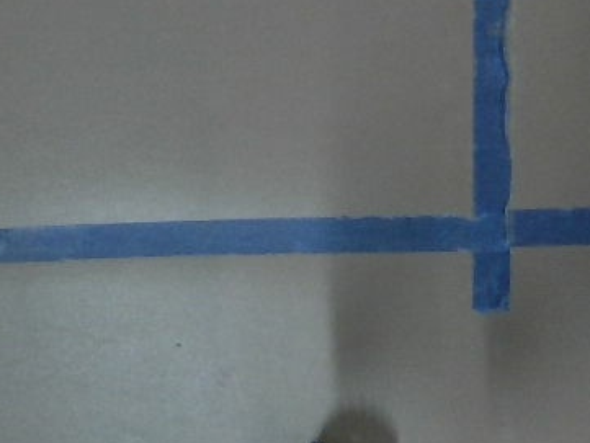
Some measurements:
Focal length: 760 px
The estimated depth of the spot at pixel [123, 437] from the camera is 8.6 in.
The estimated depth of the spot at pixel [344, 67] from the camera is 8.1 in.
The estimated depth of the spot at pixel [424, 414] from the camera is 8.3 in.
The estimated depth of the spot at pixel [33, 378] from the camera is 8.6 in.
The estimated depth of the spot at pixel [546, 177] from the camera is 8.0 in.
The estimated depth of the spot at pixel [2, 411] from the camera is 8.7 in.
